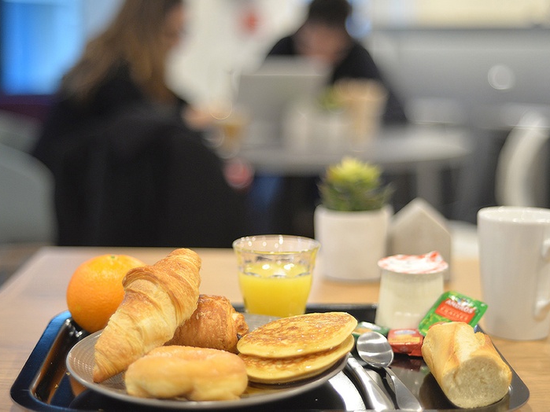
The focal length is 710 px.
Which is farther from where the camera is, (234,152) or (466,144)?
(466,144)

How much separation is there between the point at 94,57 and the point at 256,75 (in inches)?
30.6

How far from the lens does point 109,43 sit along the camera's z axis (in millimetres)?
2350

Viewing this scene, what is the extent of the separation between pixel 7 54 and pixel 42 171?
253 cm

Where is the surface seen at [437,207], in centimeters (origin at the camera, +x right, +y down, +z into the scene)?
(97, 1, 423)

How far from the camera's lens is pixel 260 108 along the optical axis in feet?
9.86

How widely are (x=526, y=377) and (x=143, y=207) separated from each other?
4.33 ft

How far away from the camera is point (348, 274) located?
3.75 ft

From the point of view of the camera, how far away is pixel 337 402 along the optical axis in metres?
0.66

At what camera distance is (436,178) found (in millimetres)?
4629

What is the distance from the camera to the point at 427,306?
905 millimetres

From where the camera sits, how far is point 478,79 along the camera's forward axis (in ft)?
16.1

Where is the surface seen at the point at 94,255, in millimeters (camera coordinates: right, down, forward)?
(-332, 92, 1312)

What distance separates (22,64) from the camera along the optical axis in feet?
17.3

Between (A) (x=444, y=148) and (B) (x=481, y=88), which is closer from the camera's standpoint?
(A) (x=444, y=148)

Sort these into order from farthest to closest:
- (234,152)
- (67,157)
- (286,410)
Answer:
1. (234,152)
2. (67,157)
3. (286,410)

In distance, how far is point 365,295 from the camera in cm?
108

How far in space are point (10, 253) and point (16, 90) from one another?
281 cm

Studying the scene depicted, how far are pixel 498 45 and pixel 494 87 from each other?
0.94ft

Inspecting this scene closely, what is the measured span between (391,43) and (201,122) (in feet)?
8.95

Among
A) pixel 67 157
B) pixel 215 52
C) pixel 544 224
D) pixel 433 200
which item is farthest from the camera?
pixel 215 52

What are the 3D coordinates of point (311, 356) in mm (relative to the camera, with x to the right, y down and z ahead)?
(35, 141, 662)

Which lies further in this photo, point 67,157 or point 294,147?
point 294,147
